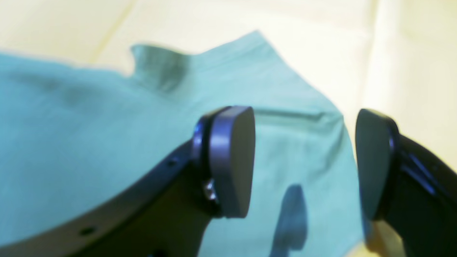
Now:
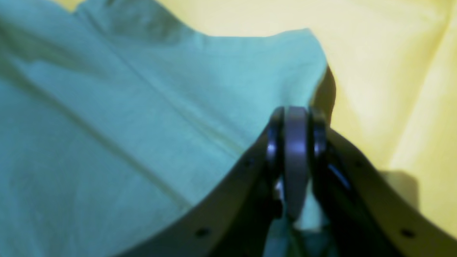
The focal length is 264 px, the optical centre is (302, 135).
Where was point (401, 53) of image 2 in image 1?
[351, 56]
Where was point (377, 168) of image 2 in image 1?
hidden
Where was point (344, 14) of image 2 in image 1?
[311, 38]
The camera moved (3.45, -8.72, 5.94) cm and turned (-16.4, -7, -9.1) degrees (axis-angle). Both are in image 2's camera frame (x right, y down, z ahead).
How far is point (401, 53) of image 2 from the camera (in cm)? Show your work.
In image 1: (351, 56)
Lens distortion: small
Corrected for the turn = (351, 56) rotated by (16.4, 7, 9.1) degrees = (416, -28)
Parallax in y = -28 - 53 = -81 px
Pixels from centre = -28 - 135 = -163 px
Depth = (focal length × move down - pixels from centre × move ahead) / parallax = (264 × (-8.72) - (-163) × 5.94) / (-81) = (-2302.08 - (-968.22)) / (-81) = -1333.86 / (-81) = 16.5 cm
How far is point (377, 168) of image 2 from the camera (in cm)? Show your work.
In image 1: hidden, so can't triangulate
Estimated depth ≈ 16.1 cm
